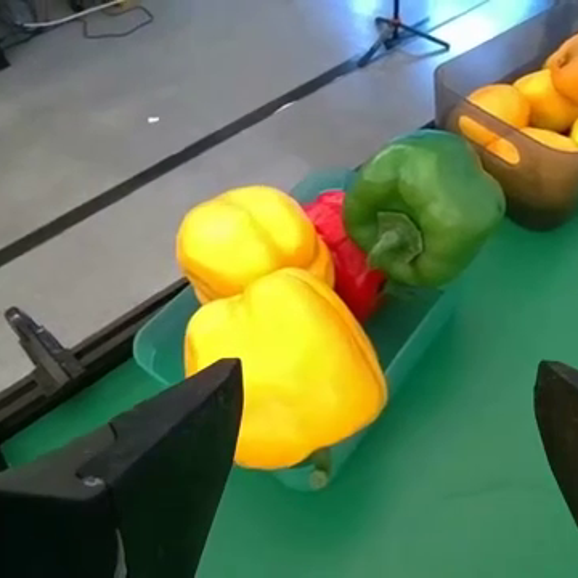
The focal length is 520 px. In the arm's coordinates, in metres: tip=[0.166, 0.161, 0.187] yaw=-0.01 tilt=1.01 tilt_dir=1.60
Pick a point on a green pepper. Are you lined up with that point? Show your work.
Green pepper: pixel (426, 203)
Where the gripper would land if it went straight down: (387, 570)
Offset right in the picture ~ 0.025 m
Offset up in the picture ~ 0.133 m
Picture right, in the arm's axes = (cos(yaw), sin(yaw)) = (cos(-0.01), sin(-0.01)) = (1.000, -0.010)
Picture up, in the arm's axes = (-sin(yaw), cos(yaw)) = (0.010, 1.000)
Move = offset right * picture right + offset up * picture up = 0.025 * (1.000, -0.010) + 0.133 * (0.010, 1.000) = (0.026, 0.133) m
Target = tip + move = (0.166, 0.161) + (0.026, 0.133) = (0.192, 0.294) m
Distance to move = sqrt(0.026**2 + 0.133**2) = 0.136 m
Lined up (within 0.02 m)? 0.136 >= 0.02, so no
